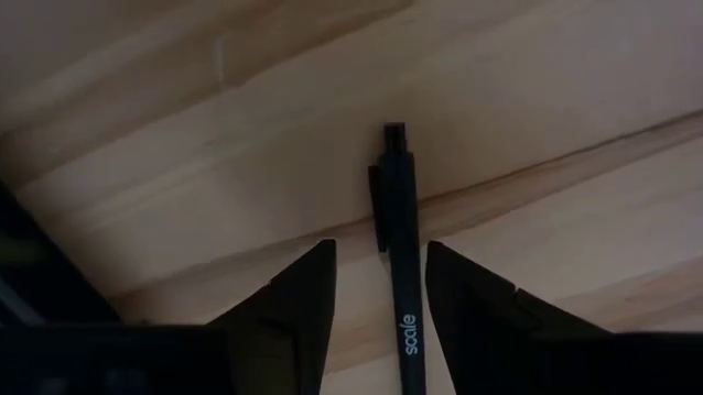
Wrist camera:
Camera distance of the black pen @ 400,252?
About 116 mm.
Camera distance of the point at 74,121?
About 108 mm.
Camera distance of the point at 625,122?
About 105 mm.
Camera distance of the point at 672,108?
About 103 mm.
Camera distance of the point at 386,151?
About 107 mm.
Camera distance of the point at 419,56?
About 99 mm.
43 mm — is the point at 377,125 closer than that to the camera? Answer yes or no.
no
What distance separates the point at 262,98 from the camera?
It's 104 mm away.
